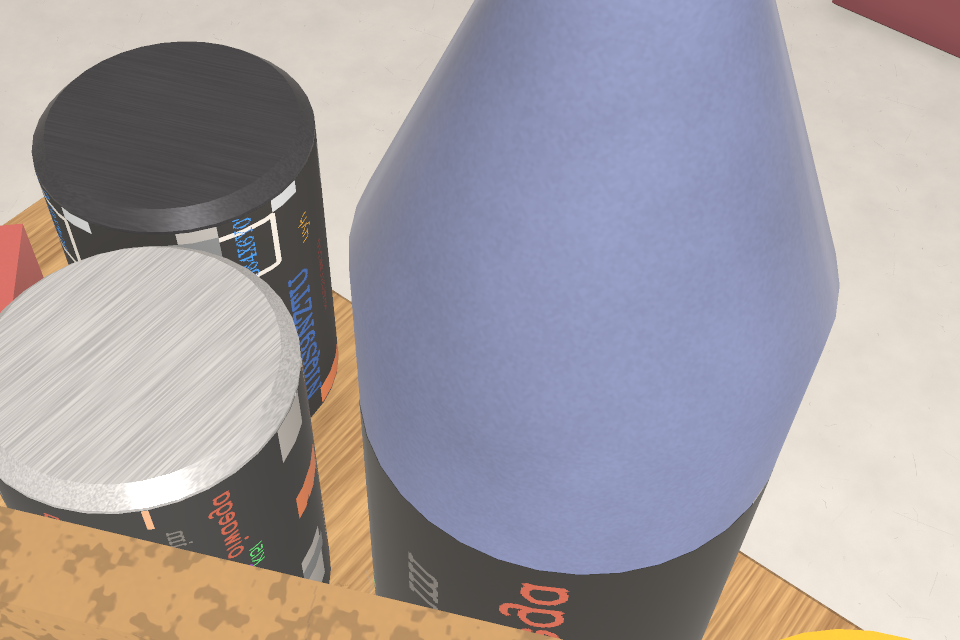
between the spot at [392, 535] and the can at [163, 408] which is further from camera
Answer in a sentence.
Answer:
The can at [163, 408] is farther.
Which is at less depth: the spot at [407, 524] or the spot at [152, 189]? Tell me briefly.
Answer:
Looks like the spot at [407, 524].
Tell me which of the spot at [648, 383] and the spot at [225, 39] is more distant from the lens. Answer in a sentence.
Answer:
The spot at [225, 39], it's more distant.
Give me the range from the camera to the spot at [222, 546]. Give it in cm. Answer in a sentence.
Answer:
The spot at [222, 546] sits about 26.6 cm away.
Let me know the depth of the spot at [147, 595]. Give it in cm. Answer in a sentence.
Answer:
The camera is 10.8 cm from the spot at [147, 595].
